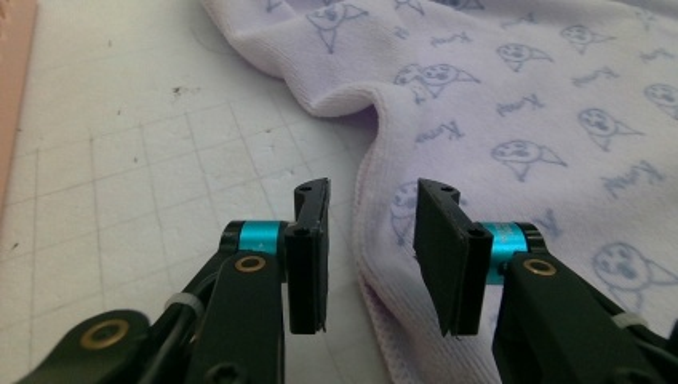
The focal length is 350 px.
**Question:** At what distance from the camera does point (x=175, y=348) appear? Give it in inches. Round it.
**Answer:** Estimated at 2 inches.

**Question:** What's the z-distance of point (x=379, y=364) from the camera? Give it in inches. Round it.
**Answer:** Its depth is about 4 inches.

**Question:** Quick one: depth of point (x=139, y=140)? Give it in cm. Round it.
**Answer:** Looks like 15 centimeters.

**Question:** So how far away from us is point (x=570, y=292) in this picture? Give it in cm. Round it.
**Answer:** Somewhere near 6 centimeters.

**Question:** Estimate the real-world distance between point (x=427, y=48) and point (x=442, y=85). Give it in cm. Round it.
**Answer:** roughly 3 centimeters

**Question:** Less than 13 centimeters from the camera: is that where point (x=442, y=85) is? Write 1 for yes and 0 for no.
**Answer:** 0

